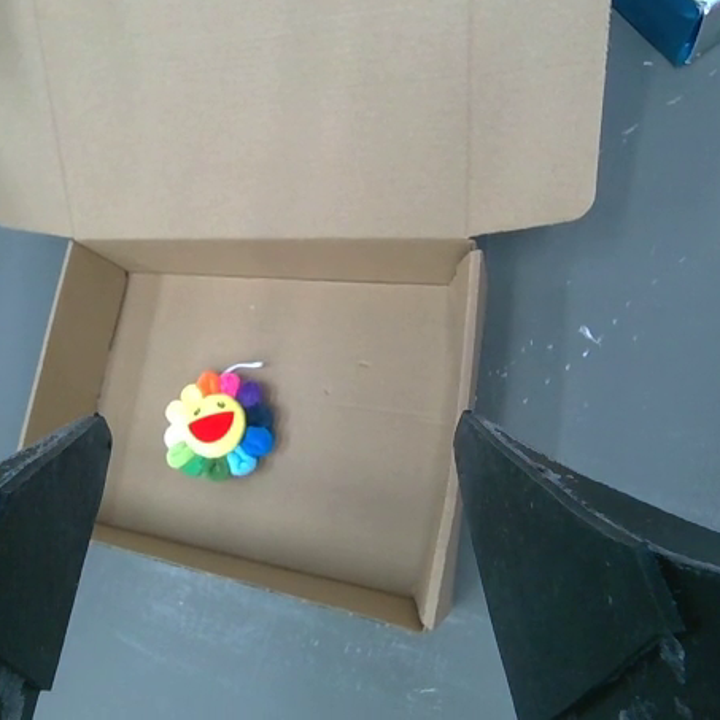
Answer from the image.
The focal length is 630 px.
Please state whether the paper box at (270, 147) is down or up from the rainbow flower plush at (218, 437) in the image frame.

Up.

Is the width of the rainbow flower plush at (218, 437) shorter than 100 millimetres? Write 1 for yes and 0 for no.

1

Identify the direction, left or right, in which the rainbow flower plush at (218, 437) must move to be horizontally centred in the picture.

Right.

